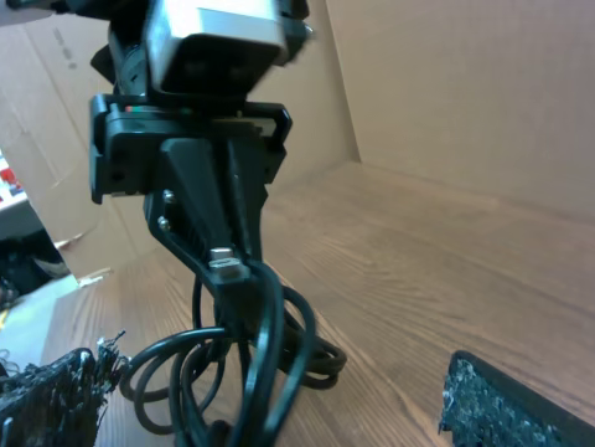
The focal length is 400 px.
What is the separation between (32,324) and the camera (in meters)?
2.789

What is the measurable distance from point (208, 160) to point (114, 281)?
0.799 meters

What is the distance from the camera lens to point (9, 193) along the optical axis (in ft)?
10.714

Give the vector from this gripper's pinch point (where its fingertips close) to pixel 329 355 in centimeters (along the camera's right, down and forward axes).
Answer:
(1.8, 2.5, 8.8)

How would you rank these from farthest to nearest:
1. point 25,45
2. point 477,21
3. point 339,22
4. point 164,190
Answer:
point 339,22 > point 25,45 > point 477,21 > point 164,190

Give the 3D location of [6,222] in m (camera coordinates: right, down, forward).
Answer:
(-2.419, -0.006, 3.224)

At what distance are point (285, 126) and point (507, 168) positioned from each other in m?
0.561

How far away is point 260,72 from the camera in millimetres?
162

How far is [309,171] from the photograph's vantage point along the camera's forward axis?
3.532ft

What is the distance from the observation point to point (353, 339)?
49.7 cm

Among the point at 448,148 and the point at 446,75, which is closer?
the point at 446,75

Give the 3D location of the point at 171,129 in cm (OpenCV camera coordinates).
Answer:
(-5.5, -4.1, 17.3)

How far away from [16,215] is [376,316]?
3.656m

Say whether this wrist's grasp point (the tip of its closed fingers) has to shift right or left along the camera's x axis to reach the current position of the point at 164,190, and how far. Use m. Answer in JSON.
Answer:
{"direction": "left", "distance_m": 0.057}

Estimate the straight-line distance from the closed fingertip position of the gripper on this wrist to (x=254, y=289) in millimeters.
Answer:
65

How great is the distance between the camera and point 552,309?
450mm

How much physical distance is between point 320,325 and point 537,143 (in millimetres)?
409

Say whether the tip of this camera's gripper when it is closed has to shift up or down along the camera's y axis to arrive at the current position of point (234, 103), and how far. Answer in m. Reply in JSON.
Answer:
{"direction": "up", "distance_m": 0.091}

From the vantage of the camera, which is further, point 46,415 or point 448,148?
point 448,148

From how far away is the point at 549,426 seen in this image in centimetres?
6.2

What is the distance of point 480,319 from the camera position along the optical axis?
46.8 centimetres

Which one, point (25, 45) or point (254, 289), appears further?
point (25, 45)

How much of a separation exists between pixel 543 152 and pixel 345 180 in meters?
0.454

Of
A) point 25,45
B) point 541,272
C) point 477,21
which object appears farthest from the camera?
point 25,45

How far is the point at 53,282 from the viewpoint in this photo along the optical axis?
3367mm

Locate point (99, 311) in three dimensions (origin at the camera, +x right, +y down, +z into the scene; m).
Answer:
(-0.387, 0.171, 0.769)

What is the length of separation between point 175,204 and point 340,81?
943 millimetres
